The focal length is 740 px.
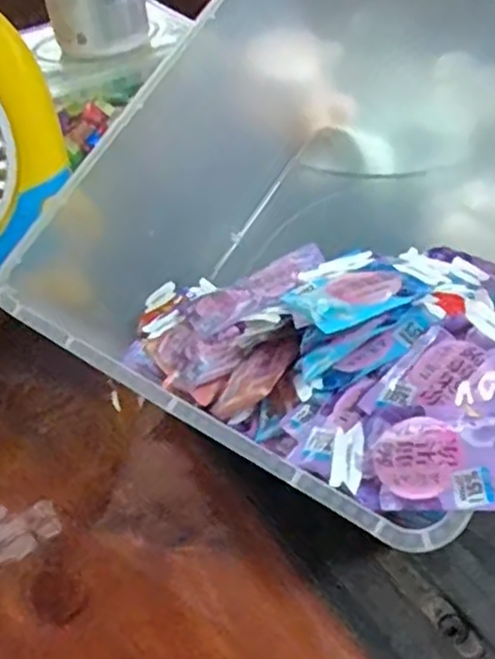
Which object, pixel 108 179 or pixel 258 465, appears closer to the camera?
pixel 258 465

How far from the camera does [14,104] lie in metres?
0.544

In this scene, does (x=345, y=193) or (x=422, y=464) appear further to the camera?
(x=345, y=193)

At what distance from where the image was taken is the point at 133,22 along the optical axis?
69.6 cm

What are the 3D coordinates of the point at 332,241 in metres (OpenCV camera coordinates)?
(0.068, -0.070, 0.590)

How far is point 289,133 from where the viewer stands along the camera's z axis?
0.608 metres

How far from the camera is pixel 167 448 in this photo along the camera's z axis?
541 mm

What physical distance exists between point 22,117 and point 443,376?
36.6 cm

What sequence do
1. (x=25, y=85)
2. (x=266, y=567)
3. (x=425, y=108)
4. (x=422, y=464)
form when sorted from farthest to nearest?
1. (x=425, y=108)
2. (x=25, y=85)
3. (x=266, y=567)
4. (x=422, y=464)

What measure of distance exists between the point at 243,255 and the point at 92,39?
0.265 metres

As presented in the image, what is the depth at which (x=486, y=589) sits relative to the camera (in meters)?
0.401

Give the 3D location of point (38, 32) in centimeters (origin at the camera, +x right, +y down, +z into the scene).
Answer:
(-19.0, -27.0, 69.9)

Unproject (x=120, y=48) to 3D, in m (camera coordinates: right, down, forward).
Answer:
(-0.115, -0.255, 0.694)

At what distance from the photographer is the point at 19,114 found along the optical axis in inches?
21.33

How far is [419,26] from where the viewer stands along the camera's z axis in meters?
0.606

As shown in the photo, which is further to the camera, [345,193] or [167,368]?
[345,193]

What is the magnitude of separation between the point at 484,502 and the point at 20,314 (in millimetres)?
274

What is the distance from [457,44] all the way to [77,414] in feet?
1.619

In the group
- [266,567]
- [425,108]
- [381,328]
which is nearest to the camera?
[381,328]

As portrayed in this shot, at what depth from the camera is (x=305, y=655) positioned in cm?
38.1

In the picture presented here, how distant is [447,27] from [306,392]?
0.396 m

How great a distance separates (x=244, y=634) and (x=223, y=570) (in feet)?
0.152

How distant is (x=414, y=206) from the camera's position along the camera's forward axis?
1.939 ft
